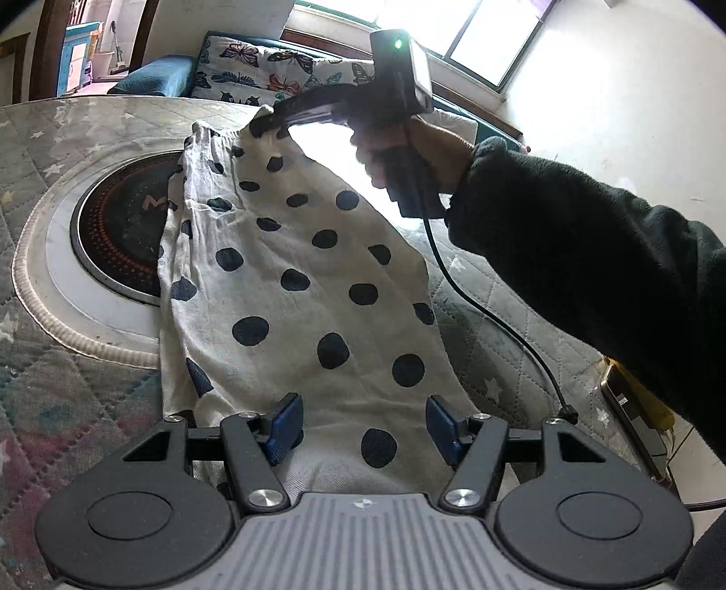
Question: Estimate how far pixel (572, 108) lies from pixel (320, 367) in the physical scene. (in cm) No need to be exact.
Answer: The distance is about 291cm.

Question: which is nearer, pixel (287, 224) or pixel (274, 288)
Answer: Pixel (274, 288) is closer to the camera.

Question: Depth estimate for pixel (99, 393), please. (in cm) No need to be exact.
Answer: I'd say 13cm.

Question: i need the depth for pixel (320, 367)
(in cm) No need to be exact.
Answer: I'd estimate 18cm.

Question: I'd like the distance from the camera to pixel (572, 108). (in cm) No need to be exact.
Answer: Looks like 188cm.

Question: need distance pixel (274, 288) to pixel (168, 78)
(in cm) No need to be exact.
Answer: Approximately 128cm.

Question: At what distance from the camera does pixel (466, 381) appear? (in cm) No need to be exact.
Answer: About 24cm.

